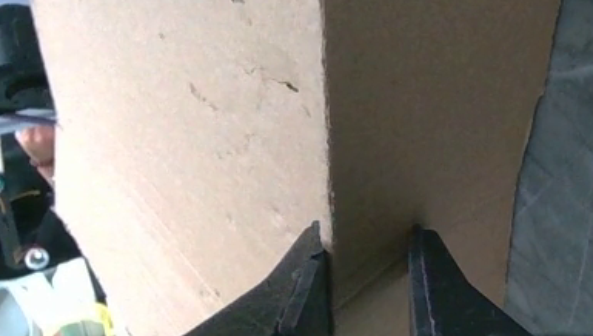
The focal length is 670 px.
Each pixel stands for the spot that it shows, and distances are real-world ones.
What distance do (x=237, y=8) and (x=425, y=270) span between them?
0.213 feet

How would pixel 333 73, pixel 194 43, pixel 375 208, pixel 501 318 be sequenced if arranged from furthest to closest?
1. pixel 194 43
2. pixel 375 208
3. pixel 333 73
4. pixel 501 318

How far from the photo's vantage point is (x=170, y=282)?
0.834ft

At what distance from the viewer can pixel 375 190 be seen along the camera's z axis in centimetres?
12.7

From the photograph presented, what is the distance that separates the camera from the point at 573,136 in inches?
5.53

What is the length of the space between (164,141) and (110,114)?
0.061 metres

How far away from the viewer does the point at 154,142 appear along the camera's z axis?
0.221m

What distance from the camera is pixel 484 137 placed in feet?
0.466

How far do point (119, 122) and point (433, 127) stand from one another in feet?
0.505

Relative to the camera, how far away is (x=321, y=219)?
0.128m

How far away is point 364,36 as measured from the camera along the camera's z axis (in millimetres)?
109

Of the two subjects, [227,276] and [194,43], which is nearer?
[194,43]

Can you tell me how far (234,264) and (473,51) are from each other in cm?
9.3

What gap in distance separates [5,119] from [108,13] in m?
0.422

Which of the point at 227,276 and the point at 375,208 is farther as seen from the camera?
the point at 227,276

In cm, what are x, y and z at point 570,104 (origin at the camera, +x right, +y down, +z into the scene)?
(6.0, -1.4, 13.9)

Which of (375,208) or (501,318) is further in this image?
(375,208)

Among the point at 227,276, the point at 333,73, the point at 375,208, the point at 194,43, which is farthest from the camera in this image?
the point at 227,276

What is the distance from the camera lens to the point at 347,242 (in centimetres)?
12.9

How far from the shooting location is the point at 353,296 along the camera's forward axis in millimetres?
137

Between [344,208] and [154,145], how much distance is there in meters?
0.112

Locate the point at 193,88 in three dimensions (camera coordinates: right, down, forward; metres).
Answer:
(-0.026, -0.020, 0.177)

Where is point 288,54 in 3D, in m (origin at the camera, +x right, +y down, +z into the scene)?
(-0.001, -0.020, 0.121)
